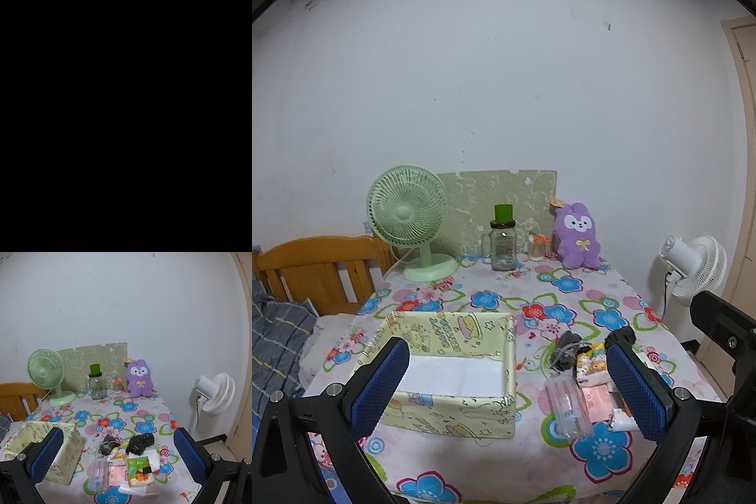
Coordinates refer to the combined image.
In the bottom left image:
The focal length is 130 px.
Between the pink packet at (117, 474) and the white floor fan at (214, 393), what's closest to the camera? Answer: The closer one is the pink packet.
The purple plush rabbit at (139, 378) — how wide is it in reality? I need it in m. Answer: Best guess: 0.132 meters.
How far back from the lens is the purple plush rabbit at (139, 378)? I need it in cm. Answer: About 69.1 centimeters from the camera.
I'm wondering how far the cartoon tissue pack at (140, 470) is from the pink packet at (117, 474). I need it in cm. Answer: Approximately 6.8 centimeters.
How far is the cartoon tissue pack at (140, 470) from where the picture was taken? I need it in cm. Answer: About 25.6 centimeters from the camera.
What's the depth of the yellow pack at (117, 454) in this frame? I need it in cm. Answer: I'd say 32.0 centimeters.
